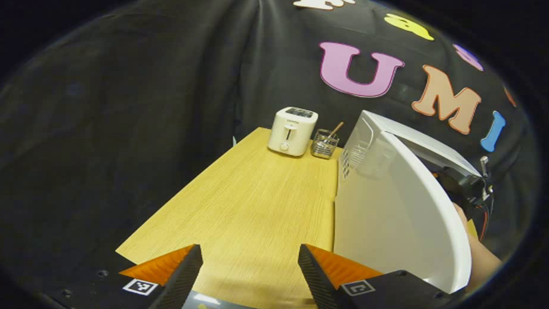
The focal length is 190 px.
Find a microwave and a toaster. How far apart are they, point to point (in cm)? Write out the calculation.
Microwave: pixel (378, 145), depth ≈ 28.3 cm
Toaster: pixel (293, 131), depth ≈ 54.1 cm
Gap in the image plane ≈ 13.9 cm
Depth gap = 54.1 − 28.3 = 25.8 cm
Distance = √(gap in the image plane² + depth gap²) = √(13.9² + 25.8²) = 29.3 cm
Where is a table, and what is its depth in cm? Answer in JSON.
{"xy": [253, 212], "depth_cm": 37.5}
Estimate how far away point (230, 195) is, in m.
0.403
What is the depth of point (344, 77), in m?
0.556
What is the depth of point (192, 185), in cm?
40.9
